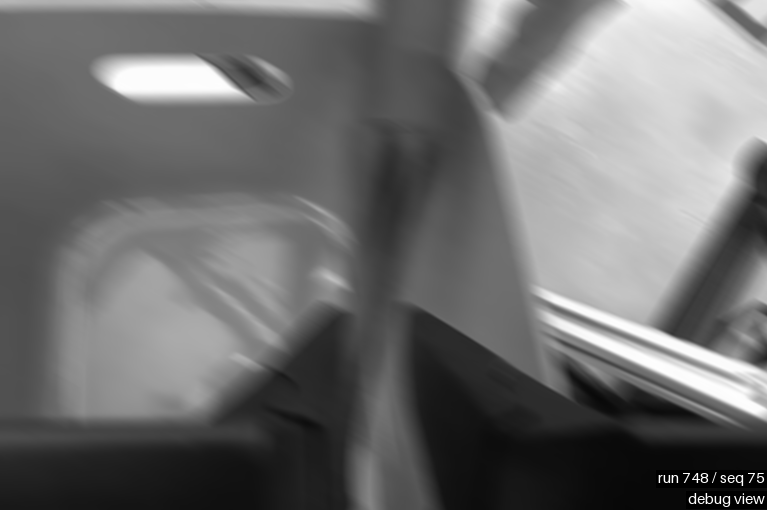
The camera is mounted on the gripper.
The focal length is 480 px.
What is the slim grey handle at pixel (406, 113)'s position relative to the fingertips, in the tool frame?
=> The fingertips need to go 1.2 centimeters to the right, 4.5 centimeters up and 5.1 centimeters forward.
